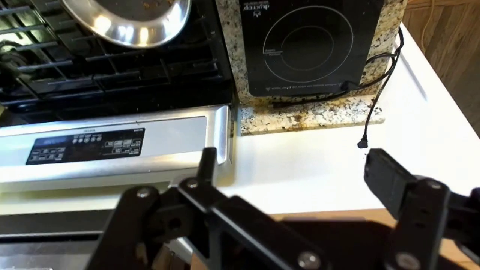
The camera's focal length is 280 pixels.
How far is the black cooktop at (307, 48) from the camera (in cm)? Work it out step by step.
Physical size ~ 28.9 cm
Endpoints: (245, 48), (369, 48)
Size in the image = 369 - 245 = 124 px
Depth = focal length * physical size / size in the image = 280 * 28.9 / 124 = 65.3 cm
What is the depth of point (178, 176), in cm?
64.3
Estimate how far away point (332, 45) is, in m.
0.64
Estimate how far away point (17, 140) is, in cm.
75.9
